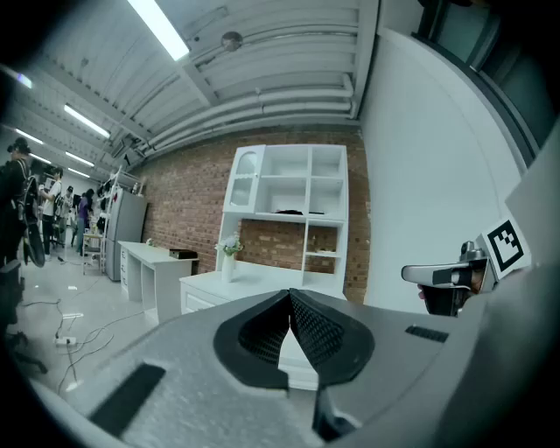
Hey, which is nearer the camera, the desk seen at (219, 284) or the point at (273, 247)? desk seen at (219, 284)
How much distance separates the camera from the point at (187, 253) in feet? 4.1
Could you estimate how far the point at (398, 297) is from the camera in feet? 1.9
